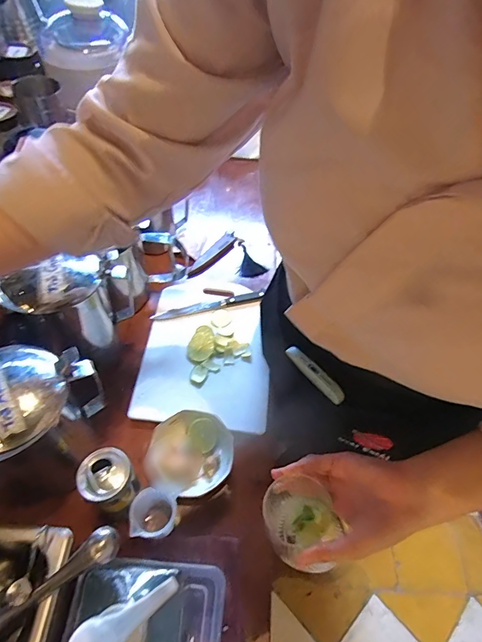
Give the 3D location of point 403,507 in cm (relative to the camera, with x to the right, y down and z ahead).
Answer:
(13.4, 15.4, 32.0)

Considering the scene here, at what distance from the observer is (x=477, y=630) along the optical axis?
1.09 metres

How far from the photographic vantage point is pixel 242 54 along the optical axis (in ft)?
0.78

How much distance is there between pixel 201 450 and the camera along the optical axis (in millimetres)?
565

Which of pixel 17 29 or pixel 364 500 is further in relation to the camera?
pixel 17 29

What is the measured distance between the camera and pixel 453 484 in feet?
1.03

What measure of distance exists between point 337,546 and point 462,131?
0.33m

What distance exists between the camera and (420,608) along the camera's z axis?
1164mm

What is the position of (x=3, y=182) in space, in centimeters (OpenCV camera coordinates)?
(-17.3, -10.1, 28.4)

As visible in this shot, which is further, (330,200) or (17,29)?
(17,29)

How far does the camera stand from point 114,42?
0.86 metres

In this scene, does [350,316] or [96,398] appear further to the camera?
[96,398]

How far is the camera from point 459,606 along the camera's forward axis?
1134 millimetres

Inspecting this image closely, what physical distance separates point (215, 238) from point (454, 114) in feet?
2.34

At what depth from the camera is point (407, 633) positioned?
107.3 cm

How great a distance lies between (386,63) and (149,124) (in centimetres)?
16.8

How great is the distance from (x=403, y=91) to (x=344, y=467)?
320mm

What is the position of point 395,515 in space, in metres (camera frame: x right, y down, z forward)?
(0.128, 0.161, 0.321)

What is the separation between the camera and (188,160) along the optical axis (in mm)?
306

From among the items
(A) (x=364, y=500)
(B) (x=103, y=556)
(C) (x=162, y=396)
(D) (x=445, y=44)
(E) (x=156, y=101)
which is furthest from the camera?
(C) (x=162, y=396)

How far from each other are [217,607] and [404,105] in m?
0.54

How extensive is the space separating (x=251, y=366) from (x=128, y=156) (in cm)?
44.2

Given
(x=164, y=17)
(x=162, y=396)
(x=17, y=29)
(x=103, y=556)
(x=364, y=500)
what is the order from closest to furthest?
1. (x=164, y=17)
2. (x=103, y=556)
3. (x=364, y=500)
4. (x=162, y=396)
5. (x=17, y=29)
